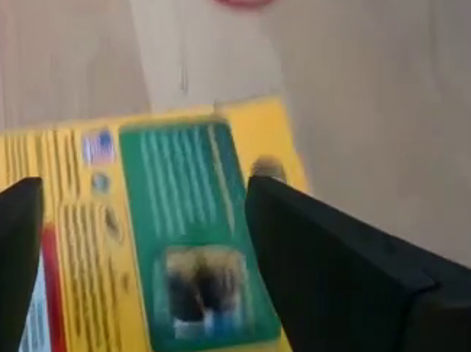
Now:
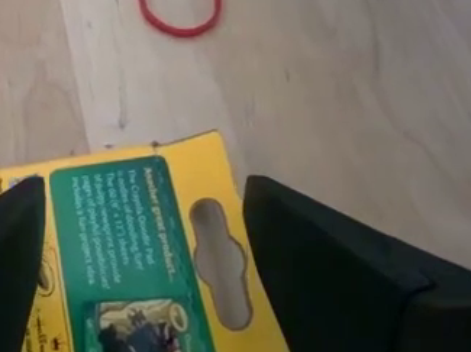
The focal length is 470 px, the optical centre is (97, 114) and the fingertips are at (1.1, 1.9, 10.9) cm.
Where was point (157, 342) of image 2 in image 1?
[219, 283]
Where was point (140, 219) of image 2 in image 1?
[203, 174]
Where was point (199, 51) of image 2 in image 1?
[257, 21]
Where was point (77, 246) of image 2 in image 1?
[145, 199]
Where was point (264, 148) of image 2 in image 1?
[319, 110]
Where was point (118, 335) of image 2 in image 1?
[182, 276]
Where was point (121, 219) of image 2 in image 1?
[185, 173]
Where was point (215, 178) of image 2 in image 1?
[275, 137]
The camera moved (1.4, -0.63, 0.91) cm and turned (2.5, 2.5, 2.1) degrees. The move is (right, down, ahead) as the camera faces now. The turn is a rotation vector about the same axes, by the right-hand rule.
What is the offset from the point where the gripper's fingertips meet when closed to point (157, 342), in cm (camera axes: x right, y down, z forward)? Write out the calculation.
In image 1: (219, 283)
Lens distortion: small
Corrected for the turn = (219, 283) rotated by (-2.5, -2.5, -2.1) degrees = (206, 300)
Shift in x = 206 − 157 = 49 px
Pixels from centre = 206 − 97 = 109 px
Depth = (focal length × move right − pixels from centre × move ahead) / shift = (470 × 1.4 − 109 × 0.91) / 49 = (658 − 99.19) / 49 = 558.81 / 49 = 11.4 cm
Right of the camera = (x − centre x) × depth / focal length = (157 − 97) × 11.4 / 470 = 1.5 cm
Down from the camera = (y − centre y) × depth / focal length = (342 − 114) × 11.4 / 470 = 5.5 cm
Offset = (right, down, depth) − fingertips = (1.5, 5.5, 11.4) − (1.1, 1.9, 10.9) = (0.4, 3.6, 0.5) cm
Between the fingers? no
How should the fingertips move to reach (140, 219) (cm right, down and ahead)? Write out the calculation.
In image 1: (203, 174)
Lens distortion: small
Corrected for the turn = (203, 174) rotated by (-2.5, -2.5, -2.1) degrees = (185, 191)
Shift in x = 185 − 140 = 45 px
Pixels from centre = 185 − 97 = 88 px
Depth = (focal length × move right − pixels from centre × move ahead) / shift = (470 × 1.4 − 88 × 0.91) / 45 = (658 − 80.08) / 45 = 577.92 / 45 = 12.8 cm
Right of the camera = (x − centre x) × depth / focal length = (140 − 97) × 12.8 / 470 = 1.2 cm
Down from the camera = (y − centre y) × depth / focal length = (219 − 114) × 12.8 / 470 = 2.9 cm
Offset = (right, down, depth) − fingertips = (1.2, 2.9, 12.8) − (1.1, 1.9, 10.9) = (0.1, 1.0, 1.9) cm
Between the fingers? maybe
